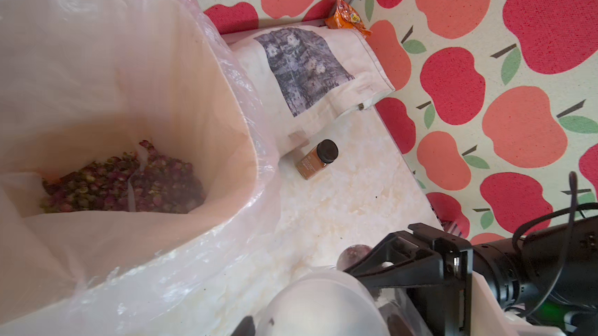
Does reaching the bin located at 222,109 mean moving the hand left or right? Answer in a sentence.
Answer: To grasp the bin located at 222,109, the jaws have to slide left.
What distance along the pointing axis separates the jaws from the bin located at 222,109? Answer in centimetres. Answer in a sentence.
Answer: The bin located at 222,109 lies ahead of the gripper tips, along the gripper axis, by 16.0 centimetres.
